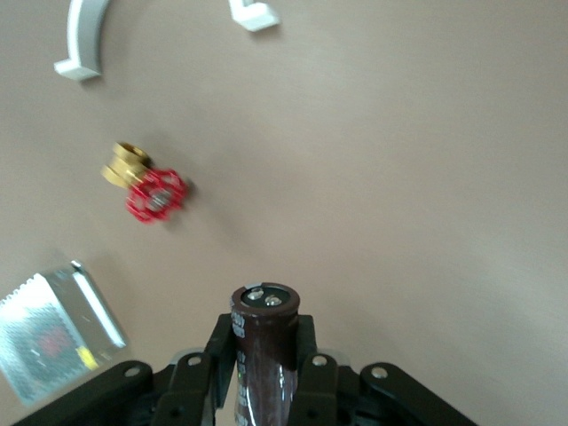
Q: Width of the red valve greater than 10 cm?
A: nope
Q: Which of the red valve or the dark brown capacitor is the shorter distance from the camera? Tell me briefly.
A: The dark brown capacitor sits closer.
